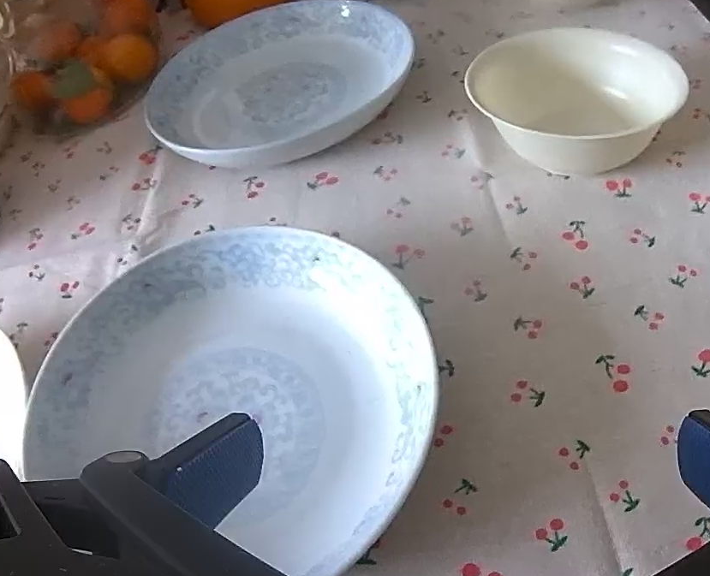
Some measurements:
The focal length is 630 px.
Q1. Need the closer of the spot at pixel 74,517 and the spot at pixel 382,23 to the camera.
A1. spot at pixel 74,517

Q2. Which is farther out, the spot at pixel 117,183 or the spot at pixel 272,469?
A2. spot at pixel 117,183

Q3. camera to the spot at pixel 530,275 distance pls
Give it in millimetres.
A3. 281

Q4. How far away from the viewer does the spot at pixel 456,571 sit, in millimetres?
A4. 205

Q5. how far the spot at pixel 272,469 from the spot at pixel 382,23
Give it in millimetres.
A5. 303

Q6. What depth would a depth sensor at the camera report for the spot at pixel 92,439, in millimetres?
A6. 261

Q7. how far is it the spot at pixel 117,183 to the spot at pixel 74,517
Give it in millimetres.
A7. 333

